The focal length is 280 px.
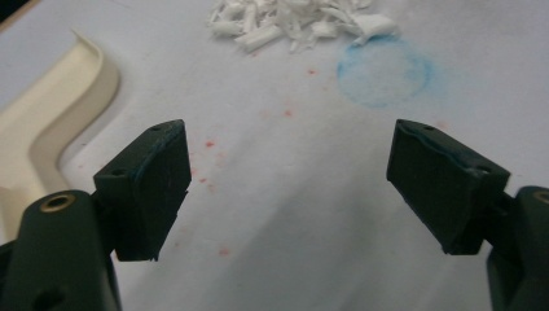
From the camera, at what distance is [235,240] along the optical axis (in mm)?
124

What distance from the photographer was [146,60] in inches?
8.15

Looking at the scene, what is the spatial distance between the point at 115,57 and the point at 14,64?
12.9cm

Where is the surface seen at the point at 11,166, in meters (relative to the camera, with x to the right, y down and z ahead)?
(-0.180, 0.007, 0.190)

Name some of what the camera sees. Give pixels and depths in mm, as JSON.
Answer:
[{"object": "scraps", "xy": [295, 20], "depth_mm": 180}]

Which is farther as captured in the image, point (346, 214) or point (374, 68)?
point (374, 68)

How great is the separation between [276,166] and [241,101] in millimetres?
48

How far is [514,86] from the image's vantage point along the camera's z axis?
0.121 metres

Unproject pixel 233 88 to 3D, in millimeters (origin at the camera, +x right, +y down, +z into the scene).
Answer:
(-24, -40, 168)

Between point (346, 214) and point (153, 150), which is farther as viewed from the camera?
point (346, 214)

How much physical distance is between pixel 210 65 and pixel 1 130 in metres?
0.176

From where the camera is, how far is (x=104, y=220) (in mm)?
69

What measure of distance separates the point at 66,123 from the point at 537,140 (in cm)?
24.5

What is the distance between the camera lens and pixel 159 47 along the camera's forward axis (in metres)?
0.210

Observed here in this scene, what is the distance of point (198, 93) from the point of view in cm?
17.4

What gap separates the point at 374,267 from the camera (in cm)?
10.4

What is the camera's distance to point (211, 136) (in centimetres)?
15.5

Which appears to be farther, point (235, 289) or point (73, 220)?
point (235, 289)
